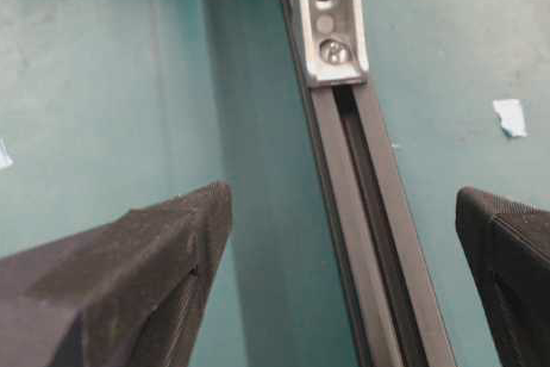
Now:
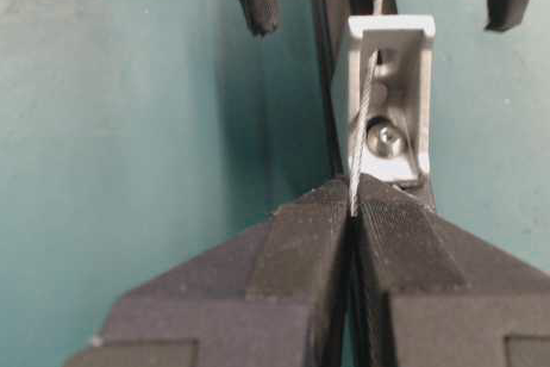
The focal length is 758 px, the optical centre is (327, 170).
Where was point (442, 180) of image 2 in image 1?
[391, 104]
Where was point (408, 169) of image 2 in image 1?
[353, 71]
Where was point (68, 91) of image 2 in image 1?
[94, 68]
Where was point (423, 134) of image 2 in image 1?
[360, 41]
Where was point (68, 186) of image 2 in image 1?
[99, 131]
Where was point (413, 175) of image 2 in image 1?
[357, 74]
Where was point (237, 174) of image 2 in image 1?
[230, 115]
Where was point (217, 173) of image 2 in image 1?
[214, 115]
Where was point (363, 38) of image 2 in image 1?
out of view
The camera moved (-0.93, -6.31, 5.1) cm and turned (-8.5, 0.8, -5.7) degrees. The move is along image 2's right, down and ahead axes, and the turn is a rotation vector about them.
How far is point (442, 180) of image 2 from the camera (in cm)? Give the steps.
In image 1: (391, 104)
Lens distortion: small
With the camera's turn undone = (391, 104) rotated by (8.5, -0.8, 5.7) degrees = (394, -5)
Shift in y = -5 - 180 = -185 px
Pixels from centre = -5 - 170 = -175 px
Depth = (focal length * move down - pixels from centre * move ahead) / shift = (758 * (-6.31) - (-175) * 5.1) / (-185) = (-4782.98 - (-892.5)) / (-185) = -3890.48 / (-185) = 21.0 cm
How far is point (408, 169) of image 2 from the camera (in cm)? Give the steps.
In image 1: (353, 71)
Lens distortion: small
With the camera's turn undone = (353, 71) rotated by (8.5, -0.8, 5.7) degrees = (359, -44)
Shift in y = -44 - 169 = -213 px
Pixels from centre = -44 - 170 = -214 px
Depth = (focal length * move down - pixels from centre * move ahead) / shift = (758 * (-6.31) - (-214) * 5.1) / (-213) = (-4782.98 - (-1091.4)) / (-213) = -3691.58 / (-213) = 17.3 cm
